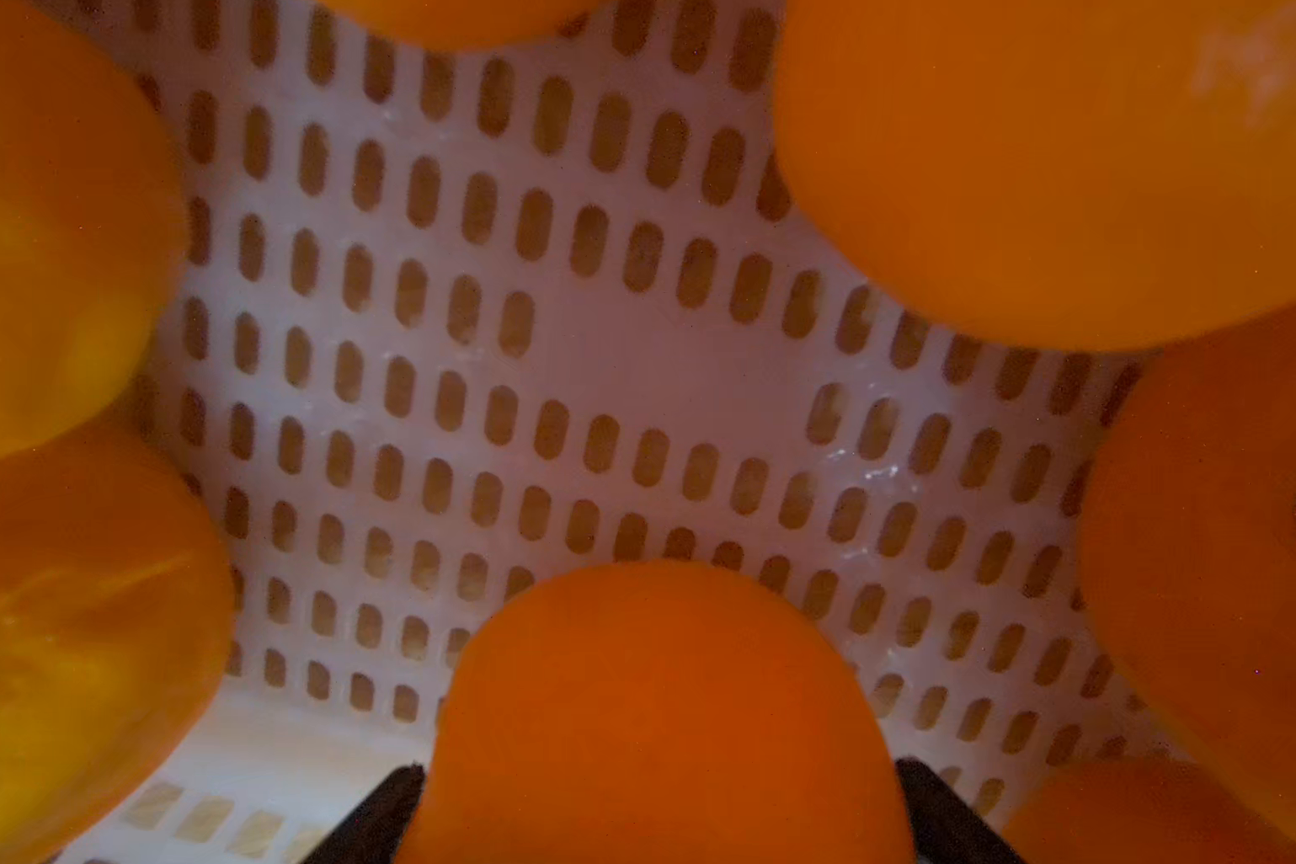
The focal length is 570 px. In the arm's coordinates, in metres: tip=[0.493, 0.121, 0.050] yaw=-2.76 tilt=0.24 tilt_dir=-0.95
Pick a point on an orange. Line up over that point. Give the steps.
Orange: at (47, 561)
Going straight down, the gripper lands at: (672, 705)
Gap right in the image ≈ -0.087 m
Gap up in the image ≈ 0.041 m
Image right, in the arm's axes = (cos(yaw), sin(yaw)) = (cos(-2.76), sin(-2.76)) = (-0.928, -0.372)
Image up, in the arm's axes = (-sin(yaw), cos(yaw)) = (0.372, -0.928)
Move = gap right × image right + gap up × image up = -0.087 × (-0.928, -0.372) + 0.041 × (0.372, -0.928) = (0.096, -0.006) m
Goal = tip + move = (0.493, 0.121) + (0.096, -0.006) = (0.589, 0.115) m
Distance to move = √(0.096² + (-0.006)²) = 0.096 m
Lined up before the move (within 0.02 m)? 0.096 ≥ 0.02, so no
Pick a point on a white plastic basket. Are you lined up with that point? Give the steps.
White plastic basket: at (524, 350)
Going straight down, the gripper lands at: (672, 705)
Gap right in the image ≈ -0.027 m
Gap up in the image ≈ 0.068 m
Image right, in the arm's axes = (cos(yaw), sin(yaw)) = (cos(-2.76), sin(-2.76)) = (-0.928, -0.372)
Image up, in the arm's axes = (-sin(yaw), cos(yaw)) = (0.372, -0.928)
Move = gap right × image right + gap up × image up = -0.027 × (-0.928, -0.372) + 0.068 × (0.372, -0.928) = (0.050, -0.053) m
Goal = tip + move = (0.493, 0.121) + (0.050, -0.053) = (0.543, 0.068) m
Distance to move = √(0.050² + (-0.053)²) = 0.073 m
Lined up (within 0.02 m)? 0.073 ≥ 0.02, so no
